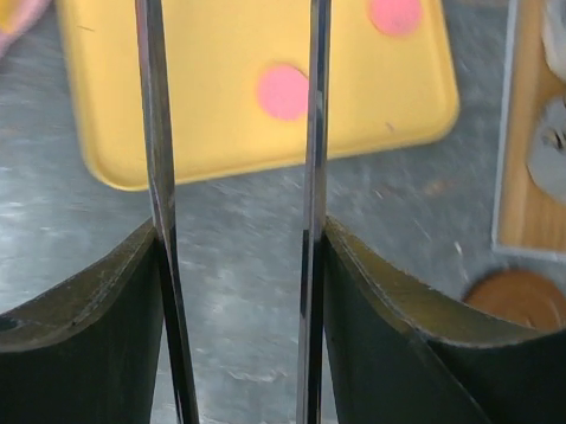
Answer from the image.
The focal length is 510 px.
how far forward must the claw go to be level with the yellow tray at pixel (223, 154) approx. 0.185 m
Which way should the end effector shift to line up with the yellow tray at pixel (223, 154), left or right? left
